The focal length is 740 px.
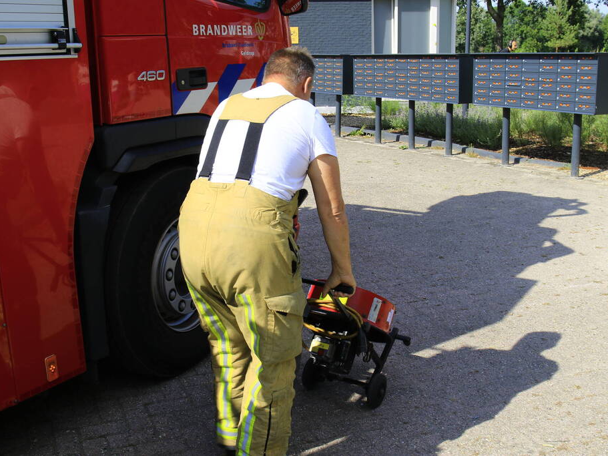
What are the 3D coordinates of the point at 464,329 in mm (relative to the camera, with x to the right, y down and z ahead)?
(1073, 677, 4956)

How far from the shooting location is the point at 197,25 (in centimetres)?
397

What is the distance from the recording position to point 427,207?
8170 millimetres

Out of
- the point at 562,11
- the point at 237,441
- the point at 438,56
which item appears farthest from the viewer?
the point at 562,11

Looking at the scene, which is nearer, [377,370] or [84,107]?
[84,107]

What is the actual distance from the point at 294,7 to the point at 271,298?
2.38 metres

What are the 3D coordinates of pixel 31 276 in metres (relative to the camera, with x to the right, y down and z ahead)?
(-1.16, 0.20, 3.15)

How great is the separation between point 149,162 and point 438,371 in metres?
2.06

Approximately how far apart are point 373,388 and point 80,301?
5.08 feet

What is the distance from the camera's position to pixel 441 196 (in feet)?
28.4

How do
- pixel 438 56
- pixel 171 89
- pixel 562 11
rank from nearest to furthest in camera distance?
pixel 171 89, pixel 438 56, pixel 562 11

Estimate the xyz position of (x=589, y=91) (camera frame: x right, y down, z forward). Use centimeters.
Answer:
(340, -162, 885)

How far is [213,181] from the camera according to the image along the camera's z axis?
308 centimetres

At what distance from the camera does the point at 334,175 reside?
3.15m

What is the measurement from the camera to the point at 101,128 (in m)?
3.48

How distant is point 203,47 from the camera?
13.2 feet

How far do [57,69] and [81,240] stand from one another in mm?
769

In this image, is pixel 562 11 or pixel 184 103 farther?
pixel 562 11

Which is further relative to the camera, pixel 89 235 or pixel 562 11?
pixel 562 11

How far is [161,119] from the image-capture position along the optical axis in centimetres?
382

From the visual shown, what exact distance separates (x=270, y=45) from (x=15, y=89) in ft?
6.36

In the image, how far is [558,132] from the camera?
11.2m

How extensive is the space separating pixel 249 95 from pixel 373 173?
704 cm
